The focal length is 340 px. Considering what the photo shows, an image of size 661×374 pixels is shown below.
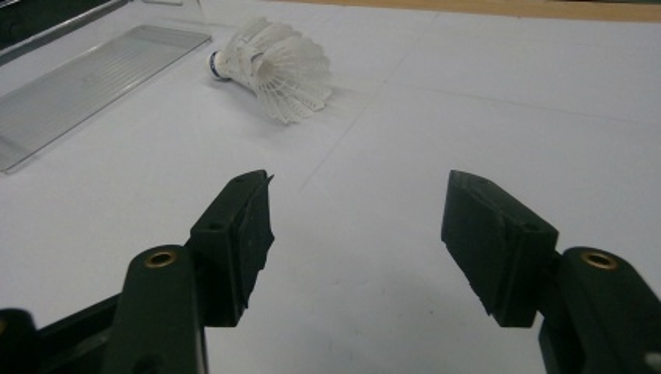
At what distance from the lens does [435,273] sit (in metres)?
0.17

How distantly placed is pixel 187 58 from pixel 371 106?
0.24 meters

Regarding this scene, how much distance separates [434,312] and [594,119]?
18.3 cm

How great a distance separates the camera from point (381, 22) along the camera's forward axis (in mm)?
374

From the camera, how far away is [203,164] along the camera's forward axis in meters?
0.25

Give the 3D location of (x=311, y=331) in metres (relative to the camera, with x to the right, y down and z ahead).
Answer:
(-0.008, 0.066, 0.155)

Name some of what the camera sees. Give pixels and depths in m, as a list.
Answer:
- shuttlecocks (273, 66): 0.261 m

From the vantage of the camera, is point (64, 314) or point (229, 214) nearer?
point (229, 214)

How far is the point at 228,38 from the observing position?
40.2cm

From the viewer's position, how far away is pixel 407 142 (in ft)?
0.77

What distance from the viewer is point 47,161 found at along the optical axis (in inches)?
10.95

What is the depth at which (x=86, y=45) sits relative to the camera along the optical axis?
0.45 meters

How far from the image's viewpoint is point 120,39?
44.3 centimetres

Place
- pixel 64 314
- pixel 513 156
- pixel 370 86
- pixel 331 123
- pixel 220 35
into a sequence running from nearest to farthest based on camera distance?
pixel 64 314 < pixel 513 156 < pixel 331 123 < pixel 370 86 < pixel 220 35

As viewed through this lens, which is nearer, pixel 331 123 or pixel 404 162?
pixel 404 162

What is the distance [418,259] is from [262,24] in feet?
0.75

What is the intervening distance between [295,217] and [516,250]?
0.471 feet

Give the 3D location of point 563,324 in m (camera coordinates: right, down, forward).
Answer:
(0.045, 0.026, 0.065)
